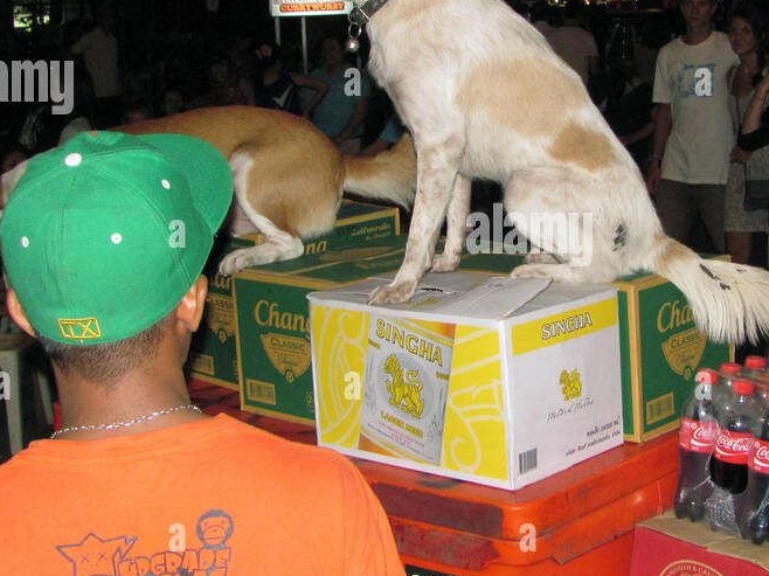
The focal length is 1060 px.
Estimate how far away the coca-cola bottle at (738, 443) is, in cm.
281.8
